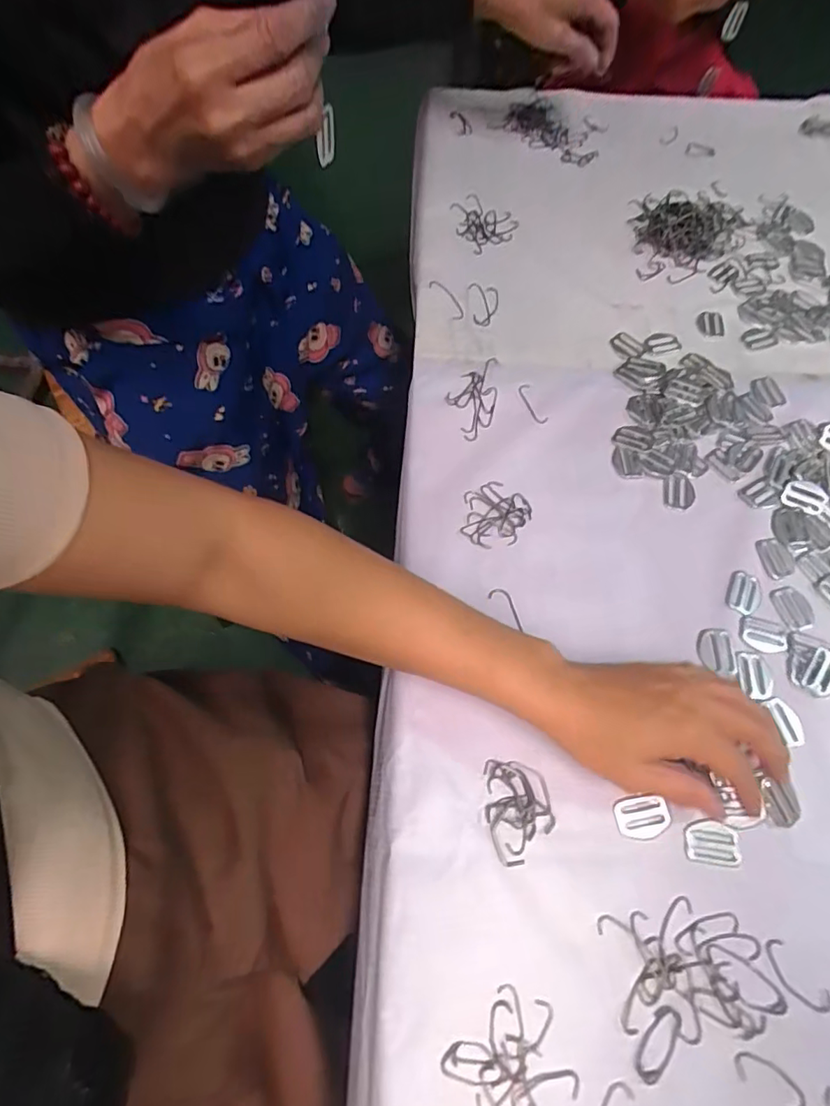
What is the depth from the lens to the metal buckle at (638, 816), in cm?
34.1
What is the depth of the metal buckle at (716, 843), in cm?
33.5
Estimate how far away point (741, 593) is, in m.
0.401
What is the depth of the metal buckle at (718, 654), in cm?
38.6
